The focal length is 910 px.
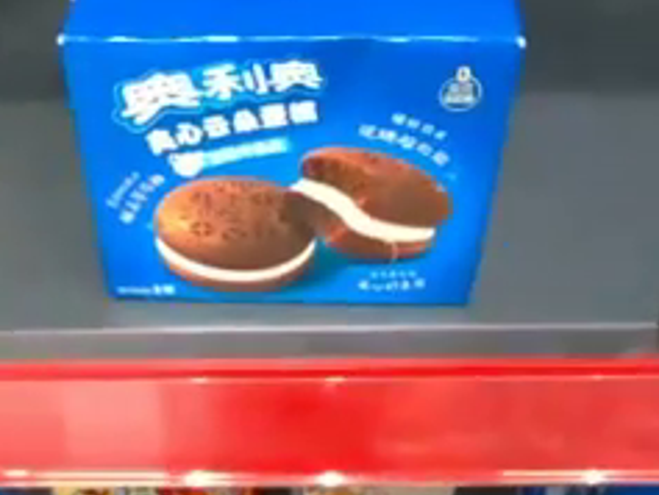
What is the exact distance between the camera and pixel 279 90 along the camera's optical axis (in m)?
0.239

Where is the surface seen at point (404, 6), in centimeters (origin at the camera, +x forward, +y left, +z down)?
(24.0, -1.8, -6.0)

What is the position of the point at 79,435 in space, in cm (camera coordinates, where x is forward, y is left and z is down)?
(27.2, 7.8, 5.8)

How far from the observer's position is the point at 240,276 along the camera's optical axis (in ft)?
0.914

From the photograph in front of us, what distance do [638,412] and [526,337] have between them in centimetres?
4.0

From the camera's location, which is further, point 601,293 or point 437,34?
point 601,293

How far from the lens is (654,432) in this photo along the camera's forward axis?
282mm

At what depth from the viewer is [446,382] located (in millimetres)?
274

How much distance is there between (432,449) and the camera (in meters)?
0.281

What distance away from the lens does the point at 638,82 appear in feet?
1.236

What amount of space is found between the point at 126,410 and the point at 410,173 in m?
0.109

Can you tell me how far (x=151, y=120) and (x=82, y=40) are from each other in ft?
0.091

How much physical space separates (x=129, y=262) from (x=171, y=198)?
0.094 ft

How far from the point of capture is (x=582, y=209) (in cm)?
32.1

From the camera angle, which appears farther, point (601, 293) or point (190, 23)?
point (601, 293)

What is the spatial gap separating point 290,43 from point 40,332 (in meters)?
0.118

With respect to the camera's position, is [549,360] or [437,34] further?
[549,360]

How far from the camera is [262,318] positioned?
0.279 m

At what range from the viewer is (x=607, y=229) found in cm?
31.4

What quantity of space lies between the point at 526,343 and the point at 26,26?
0.873 ft

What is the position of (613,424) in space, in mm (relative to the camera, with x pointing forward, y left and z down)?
(281, -85, 54)
